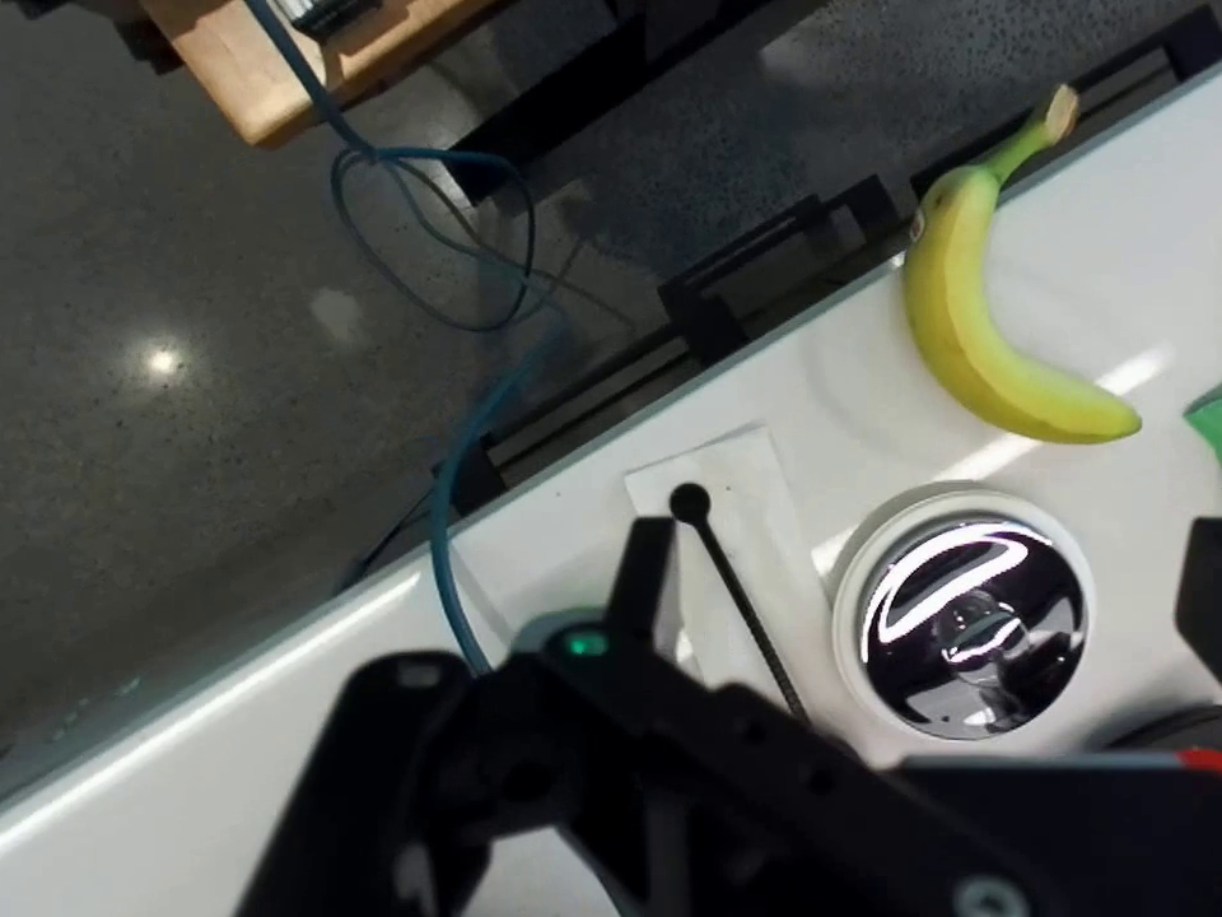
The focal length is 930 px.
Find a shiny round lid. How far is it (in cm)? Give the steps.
Pixel: (974, 596)
Opposite edges: (859, 626), (1083, 626)
Span in the image = 1083 − 859 = 224 px
Actual span ≈ 12.4 cm
Depth = focal length × actual span / span in the image = 930 × 12.4 / 224 = 51.5 cm
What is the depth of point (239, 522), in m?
1.350
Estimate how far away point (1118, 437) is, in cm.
49.2
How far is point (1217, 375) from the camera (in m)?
0.517
